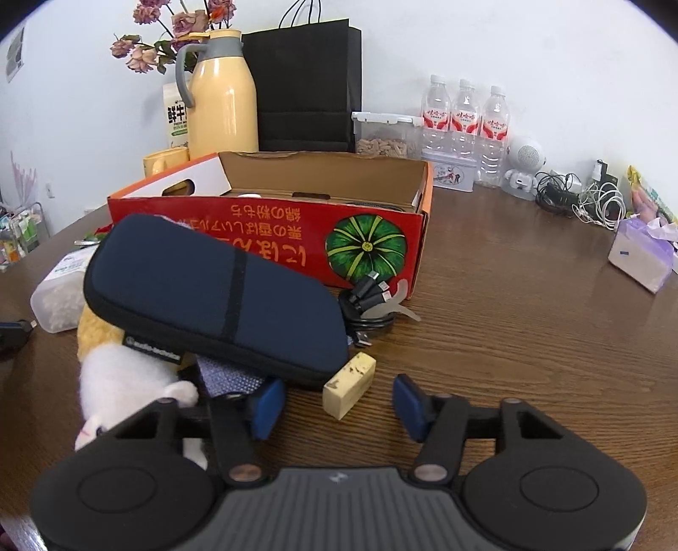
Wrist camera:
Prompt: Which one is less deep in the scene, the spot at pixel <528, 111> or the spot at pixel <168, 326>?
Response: spot at pixel <168, 326>

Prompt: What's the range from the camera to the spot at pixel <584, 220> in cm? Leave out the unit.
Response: 47.9

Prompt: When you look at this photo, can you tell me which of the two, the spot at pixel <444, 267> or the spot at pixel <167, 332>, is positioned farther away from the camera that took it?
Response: spot at pixel <444, 267>

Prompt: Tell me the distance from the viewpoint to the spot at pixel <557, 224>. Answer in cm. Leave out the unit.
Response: 43.3

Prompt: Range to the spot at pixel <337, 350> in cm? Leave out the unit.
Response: 16.2

